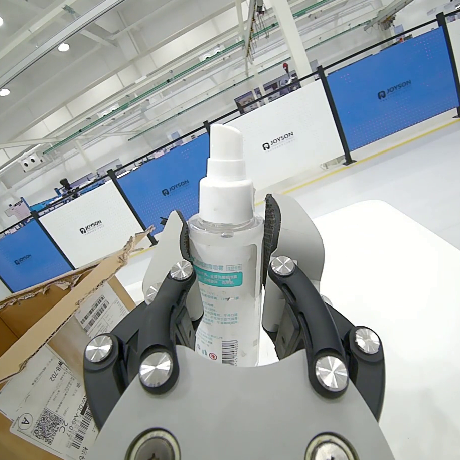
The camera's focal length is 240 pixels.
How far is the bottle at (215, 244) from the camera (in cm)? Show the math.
Actual span ≈ 3.2 cm
Edges: (190, 244), (261, 246)
Span in pixels = √((261 − 190)² + (246 − 244)²) = 71 px
Distance = focal length × actual span ÷ span in pixels = 240 × 3.2 ÷ 71 = 10.8 cm
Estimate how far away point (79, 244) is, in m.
3.388
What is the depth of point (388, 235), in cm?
40.1
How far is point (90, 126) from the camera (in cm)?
504.3
